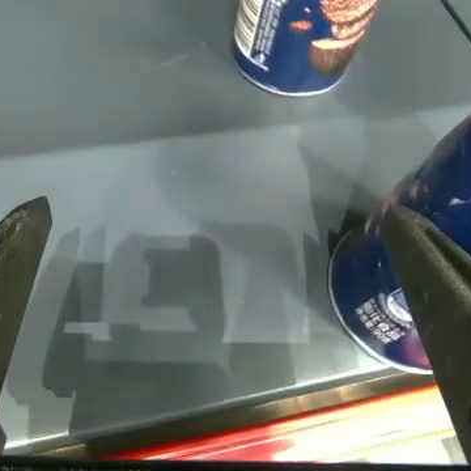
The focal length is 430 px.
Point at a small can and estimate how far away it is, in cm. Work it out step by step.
Position in the image: (296, 34)
Endpoints: (233, 48), (355, 48)
Size in the image = 355 - 233 = 122 px
True size: about 6.0 cm
Distance = focal length * true size / size in the image = 430 * 6.0 / 122 = 21.1 cm
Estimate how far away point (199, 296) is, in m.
0.17
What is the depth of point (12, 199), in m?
0.19
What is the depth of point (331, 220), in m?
0.20
